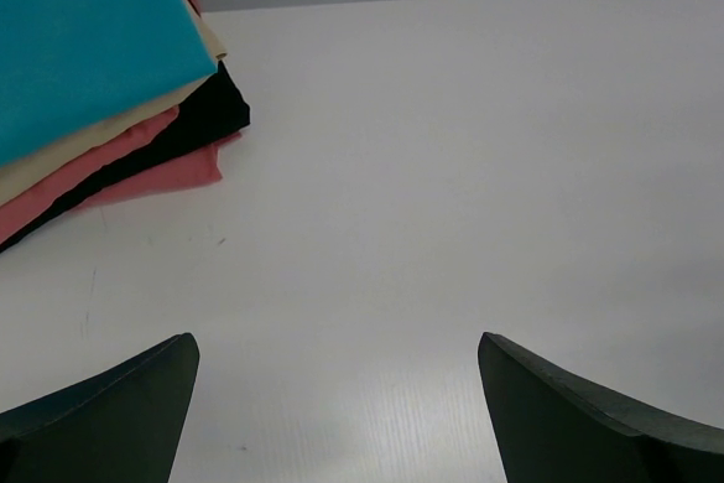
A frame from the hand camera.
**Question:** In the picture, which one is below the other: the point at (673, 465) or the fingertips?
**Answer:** The point at (673, 465).

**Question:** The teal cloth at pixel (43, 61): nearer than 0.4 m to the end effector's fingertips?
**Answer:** Yep.

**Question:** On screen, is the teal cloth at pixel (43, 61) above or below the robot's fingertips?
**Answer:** Above.

